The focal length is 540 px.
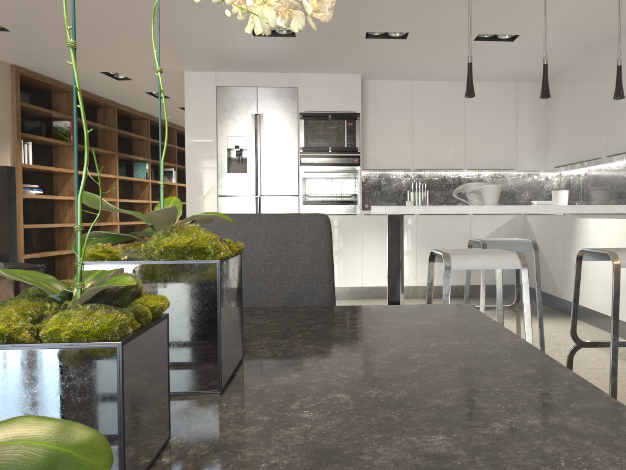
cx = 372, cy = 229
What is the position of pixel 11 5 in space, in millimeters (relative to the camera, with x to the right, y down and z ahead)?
(-2651, -1644, 3953)

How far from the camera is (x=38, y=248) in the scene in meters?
6.22

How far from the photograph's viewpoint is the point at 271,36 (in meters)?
4.66

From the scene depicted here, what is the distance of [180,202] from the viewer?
0.70 meters

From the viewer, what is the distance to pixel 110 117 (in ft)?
24.1

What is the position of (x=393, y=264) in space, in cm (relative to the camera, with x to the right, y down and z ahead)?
(10, 16, 257)

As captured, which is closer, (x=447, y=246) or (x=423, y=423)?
(x=423, y=423)

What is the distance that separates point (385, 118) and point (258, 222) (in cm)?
495

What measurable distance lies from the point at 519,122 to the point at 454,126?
0.78 metres

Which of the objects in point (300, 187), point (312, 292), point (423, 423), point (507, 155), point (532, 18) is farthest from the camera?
point (507, 155)

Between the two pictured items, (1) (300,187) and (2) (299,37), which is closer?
(2) (299,37)

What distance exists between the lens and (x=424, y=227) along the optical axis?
6022 mm

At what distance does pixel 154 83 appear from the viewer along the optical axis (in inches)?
248

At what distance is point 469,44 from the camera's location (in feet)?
16.1

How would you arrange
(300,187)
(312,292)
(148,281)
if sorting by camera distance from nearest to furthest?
(148,281)
(312,292)
(300,187)

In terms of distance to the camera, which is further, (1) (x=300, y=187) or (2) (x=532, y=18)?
(1) (x=300, y=187)

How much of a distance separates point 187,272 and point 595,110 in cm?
526

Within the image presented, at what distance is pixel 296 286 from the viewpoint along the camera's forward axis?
4.64ft

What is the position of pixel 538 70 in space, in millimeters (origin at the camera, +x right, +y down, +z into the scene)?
(1796, -1715, 5787)

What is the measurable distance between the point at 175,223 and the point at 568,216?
477 centimetres

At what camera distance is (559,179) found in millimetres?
6723

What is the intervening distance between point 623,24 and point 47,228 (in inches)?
254

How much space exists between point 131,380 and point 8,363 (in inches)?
3.1
